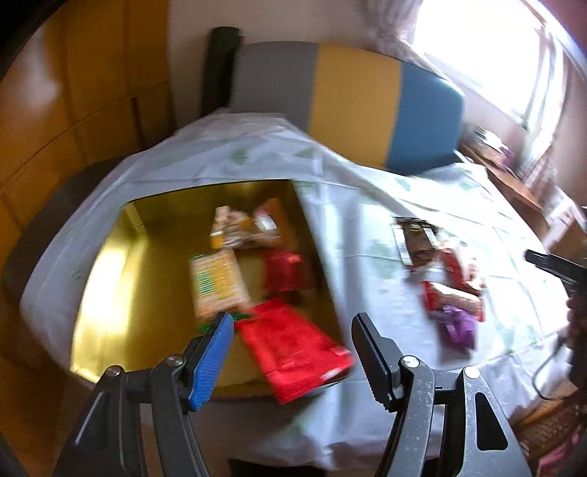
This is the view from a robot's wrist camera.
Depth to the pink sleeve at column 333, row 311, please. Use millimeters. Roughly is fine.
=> I don't see a pink sleeve.
